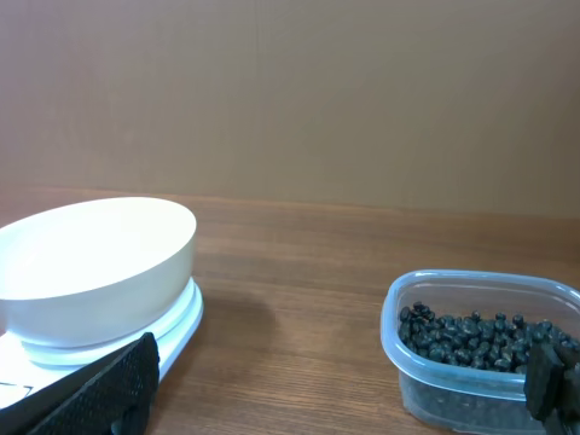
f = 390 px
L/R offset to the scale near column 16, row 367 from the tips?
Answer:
Around 25.6 centimeters left.
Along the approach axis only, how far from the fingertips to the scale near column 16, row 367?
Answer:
About 14.9 centimeters.
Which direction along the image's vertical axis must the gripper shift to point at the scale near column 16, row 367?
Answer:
Down, toward the scale near column 16, row 367.
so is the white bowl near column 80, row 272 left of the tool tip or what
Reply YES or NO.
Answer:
YES
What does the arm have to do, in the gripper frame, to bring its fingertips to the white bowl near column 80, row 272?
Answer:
The gripper should go 25.9 centimeters left, 13.2 centimeters down and 24.3 centimeters forward.
